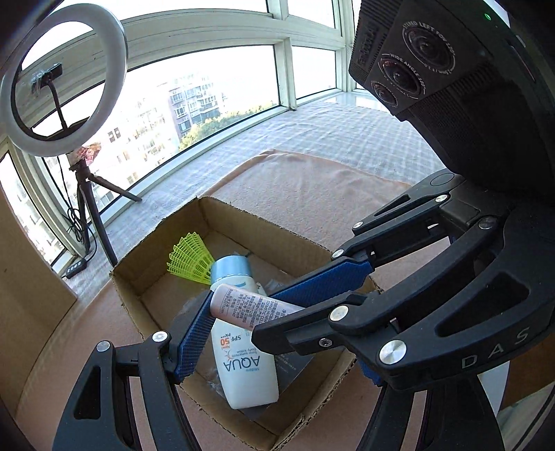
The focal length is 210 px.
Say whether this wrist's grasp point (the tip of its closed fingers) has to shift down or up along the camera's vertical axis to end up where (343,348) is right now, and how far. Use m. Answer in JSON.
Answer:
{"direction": "down", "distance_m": 0.074}

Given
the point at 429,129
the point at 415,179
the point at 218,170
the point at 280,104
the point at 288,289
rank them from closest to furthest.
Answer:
the point at 429,129
the point at 288,289
the point at 415,179
the point at 218,170
the point at 280,104

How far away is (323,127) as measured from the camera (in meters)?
0.604

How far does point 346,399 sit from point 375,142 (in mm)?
585

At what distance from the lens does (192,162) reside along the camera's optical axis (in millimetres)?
522

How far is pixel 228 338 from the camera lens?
0.469ft

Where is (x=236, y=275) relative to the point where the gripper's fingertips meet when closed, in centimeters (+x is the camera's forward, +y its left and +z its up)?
(6.0, 3.9, -0.1)

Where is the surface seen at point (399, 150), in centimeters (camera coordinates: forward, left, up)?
(46.9, -32.0, 22.7)

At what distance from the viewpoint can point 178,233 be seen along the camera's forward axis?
0.888ft

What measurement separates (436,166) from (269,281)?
0.507 m

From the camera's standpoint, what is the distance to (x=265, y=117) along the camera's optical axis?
2.315 feet

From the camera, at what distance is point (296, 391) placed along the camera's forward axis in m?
0.151

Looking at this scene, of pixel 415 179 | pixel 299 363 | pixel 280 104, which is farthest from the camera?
pixel 280 104

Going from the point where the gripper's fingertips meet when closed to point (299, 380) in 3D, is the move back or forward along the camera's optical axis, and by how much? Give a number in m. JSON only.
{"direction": "forward", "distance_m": 0.025}

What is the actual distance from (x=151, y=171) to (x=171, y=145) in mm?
93

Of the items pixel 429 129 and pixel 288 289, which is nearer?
pixel 429 129

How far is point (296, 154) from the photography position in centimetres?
46.0

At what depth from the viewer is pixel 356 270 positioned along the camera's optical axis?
95mm

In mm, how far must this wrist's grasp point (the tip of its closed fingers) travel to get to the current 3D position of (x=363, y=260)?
59

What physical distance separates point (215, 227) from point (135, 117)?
1.290ft

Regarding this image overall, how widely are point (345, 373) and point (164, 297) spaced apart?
22.9 centimetres

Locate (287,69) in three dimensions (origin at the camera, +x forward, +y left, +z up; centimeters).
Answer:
(66.7, -3.5, 67.3)

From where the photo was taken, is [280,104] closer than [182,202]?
No

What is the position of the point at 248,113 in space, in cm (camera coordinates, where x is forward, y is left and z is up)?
(68.9, 11.4, 45.2)

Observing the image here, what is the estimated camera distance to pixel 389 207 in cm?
11.3

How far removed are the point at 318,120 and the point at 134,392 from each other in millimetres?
843

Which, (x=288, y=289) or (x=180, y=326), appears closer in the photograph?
(x=180, y=326)
